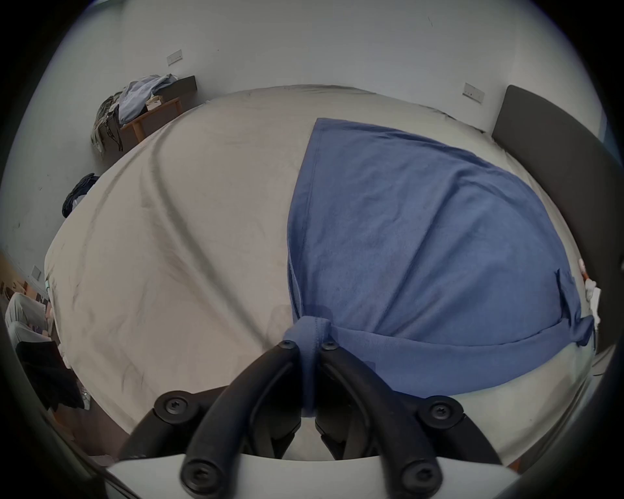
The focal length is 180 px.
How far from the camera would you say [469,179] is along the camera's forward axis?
0.261m

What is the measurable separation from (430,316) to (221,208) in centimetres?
23.1

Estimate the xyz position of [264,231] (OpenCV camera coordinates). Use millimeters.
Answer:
(-45, -18, 170)

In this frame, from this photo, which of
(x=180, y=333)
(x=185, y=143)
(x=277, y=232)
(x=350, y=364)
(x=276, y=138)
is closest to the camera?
(x=350, y=364)

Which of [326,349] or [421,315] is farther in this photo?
[421,315]

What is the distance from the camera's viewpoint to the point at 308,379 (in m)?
0.083

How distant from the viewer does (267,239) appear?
16.5cm

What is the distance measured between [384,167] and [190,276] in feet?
0.928

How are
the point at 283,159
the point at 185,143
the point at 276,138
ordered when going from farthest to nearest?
the point at 185,143 → the point at 276,138 → the point at 283,159

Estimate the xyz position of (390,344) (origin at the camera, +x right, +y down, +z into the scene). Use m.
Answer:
(0.052, 0.063, 0.107)

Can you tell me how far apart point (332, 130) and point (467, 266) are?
34.1cm

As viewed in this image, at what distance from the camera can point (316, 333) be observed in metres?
0.100

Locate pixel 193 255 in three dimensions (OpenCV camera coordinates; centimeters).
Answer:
(-11.3, 0.5, 15.3)

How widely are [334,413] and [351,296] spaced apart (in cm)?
8.3

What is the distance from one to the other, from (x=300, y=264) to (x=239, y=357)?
8.5 cm

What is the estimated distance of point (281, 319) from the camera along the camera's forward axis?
0.415ft

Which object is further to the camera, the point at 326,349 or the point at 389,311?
the point at 389,311

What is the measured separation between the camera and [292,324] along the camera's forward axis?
125mm

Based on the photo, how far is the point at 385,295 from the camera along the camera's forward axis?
0.133m

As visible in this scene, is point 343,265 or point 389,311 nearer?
point 389,311

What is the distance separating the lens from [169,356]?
101mm

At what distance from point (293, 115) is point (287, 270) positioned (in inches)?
17.83

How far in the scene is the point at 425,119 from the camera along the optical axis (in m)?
0.530
